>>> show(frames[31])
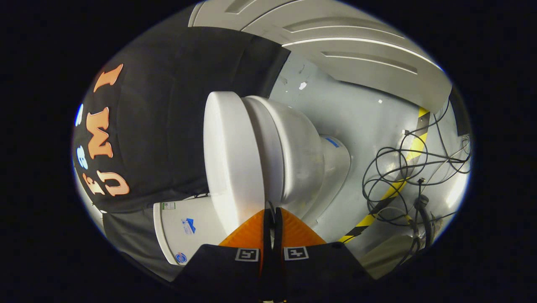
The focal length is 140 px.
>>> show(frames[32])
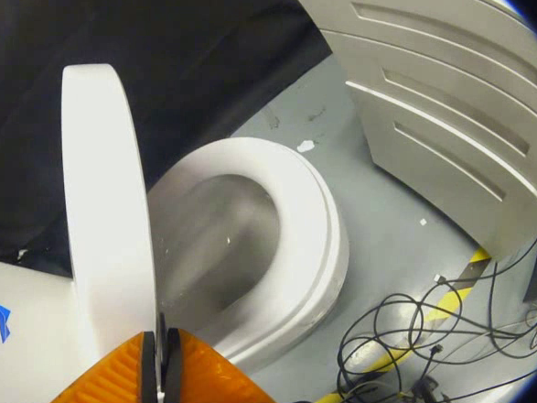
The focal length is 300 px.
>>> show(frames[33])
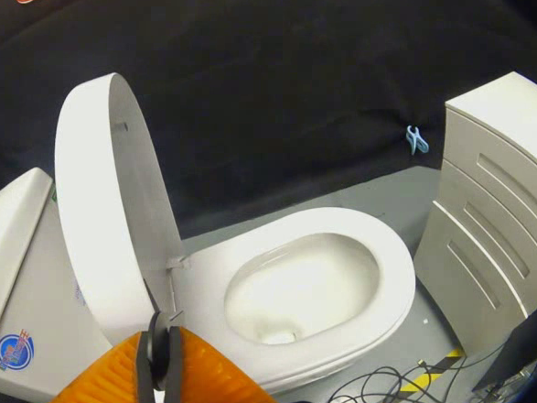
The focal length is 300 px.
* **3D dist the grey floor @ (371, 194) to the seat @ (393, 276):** 0.817 m
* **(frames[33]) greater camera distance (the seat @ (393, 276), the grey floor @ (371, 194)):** The grey floor
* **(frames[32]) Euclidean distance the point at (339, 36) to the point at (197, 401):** 0.414 m
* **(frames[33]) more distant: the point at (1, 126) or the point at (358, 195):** The point at (358, 195)
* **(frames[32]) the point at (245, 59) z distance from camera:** 0.896 m
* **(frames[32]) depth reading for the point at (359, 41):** 0.302 m
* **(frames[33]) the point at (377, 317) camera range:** 0.363 m
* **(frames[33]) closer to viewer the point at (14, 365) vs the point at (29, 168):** The point at (14, 365)
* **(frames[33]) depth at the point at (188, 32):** 0.682 m
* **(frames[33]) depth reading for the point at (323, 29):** 0.799 m
